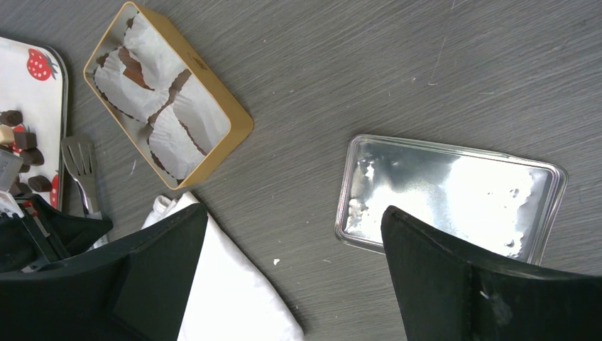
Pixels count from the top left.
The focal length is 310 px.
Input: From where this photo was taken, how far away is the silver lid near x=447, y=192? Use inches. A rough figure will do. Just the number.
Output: 12
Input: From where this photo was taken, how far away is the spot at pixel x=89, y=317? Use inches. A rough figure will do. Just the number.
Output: 3
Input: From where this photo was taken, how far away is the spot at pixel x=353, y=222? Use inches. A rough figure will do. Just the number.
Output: 13
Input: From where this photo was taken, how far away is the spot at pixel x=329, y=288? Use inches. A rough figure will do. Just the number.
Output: 14
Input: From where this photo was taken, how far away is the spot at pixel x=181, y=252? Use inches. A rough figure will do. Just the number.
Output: 5
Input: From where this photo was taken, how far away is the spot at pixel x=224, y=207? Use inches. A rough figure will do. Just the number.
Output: 15
